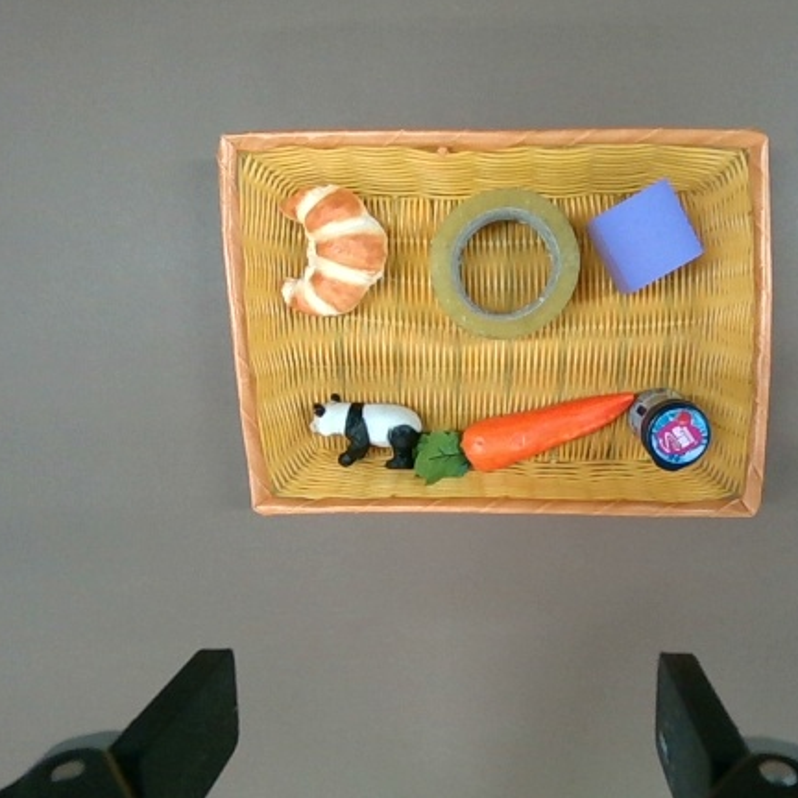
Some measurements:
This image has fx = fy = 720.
(1) Which of the basket @ (689, 335) or the tape would a compact lightbox more easily hold for photographing?
Solution: The tape
(2) Which would leave more of the scene visible when the robot holds it up to its camera, the basket @ (689, 335) or the tape?
Solution: The tape
